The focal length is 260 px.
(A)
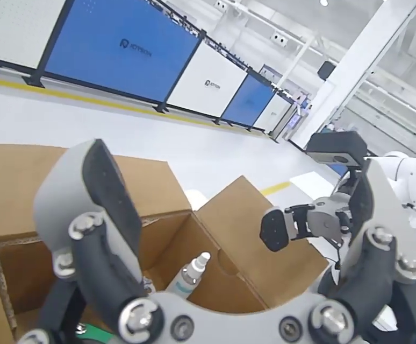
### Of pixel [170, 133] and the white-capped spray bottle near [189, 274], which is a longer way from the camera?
Pixel [170, 133] is farther.

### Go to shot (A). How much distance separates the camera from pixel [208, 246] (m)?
0.47 m.

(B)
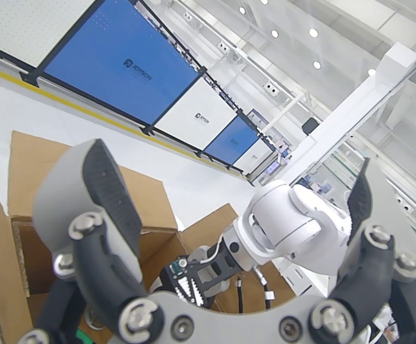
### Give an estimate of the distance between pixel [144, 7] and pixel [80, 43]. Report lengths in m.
Around 0.64 m, point to point.

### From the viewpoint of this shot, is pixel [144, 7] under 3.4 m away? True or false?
true

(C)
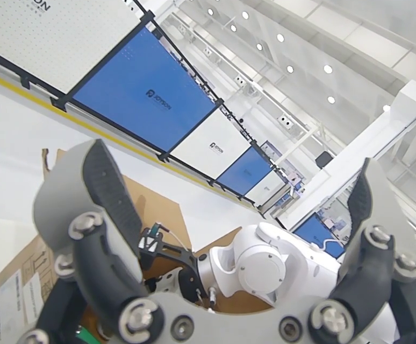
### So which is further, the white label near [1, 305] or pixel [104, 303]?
the white label near [1, 305]

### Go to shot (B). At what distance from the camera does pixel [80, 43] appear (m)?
Looks like 2.13 m.

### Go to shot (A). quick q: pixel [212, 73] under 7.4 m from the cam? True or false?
true

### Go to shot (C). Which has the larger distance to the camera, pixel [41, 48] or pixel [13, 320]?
Looks like pixel [41, 48].

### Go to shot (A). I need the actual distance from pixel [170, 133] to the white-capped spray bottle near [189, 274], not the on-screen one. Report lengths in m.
Around 2.66 m.

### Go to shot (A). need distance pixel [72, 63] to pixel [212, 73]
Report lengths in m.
Around 1.83 m, point to point.

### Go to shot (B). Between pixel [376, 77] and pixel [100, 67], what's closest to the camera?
Looks like pixel [100, 67].

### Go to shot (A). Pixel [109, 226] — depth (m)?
About 0.09 m.

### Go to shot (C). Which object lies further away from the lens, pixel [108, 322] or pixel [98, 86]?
Pixel [98, 86] is the more distant one.

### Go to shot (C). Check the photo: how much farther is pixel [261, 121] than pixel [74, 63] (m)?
by 5.52 m

